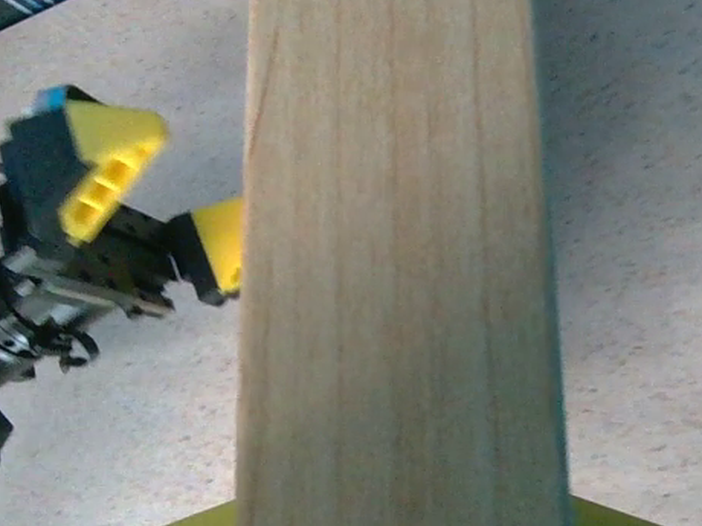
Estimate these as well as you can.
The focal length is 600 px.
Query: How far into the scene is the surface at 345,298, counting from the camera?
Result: It's about 5.6 cm away.
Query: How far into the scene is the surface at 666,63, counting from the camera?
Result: It's about 33.6 cm away.
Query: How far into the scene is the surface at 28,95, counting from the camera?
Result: It's about 65.7 cm away.
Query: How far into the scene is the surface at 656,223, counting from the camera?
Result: It's about 32.1 cm away.
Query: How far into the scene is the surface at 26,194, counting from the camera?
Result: It's about 26.2 cm away.
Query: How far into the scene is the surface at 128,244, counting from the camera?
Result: It's about 35.2 cm away.
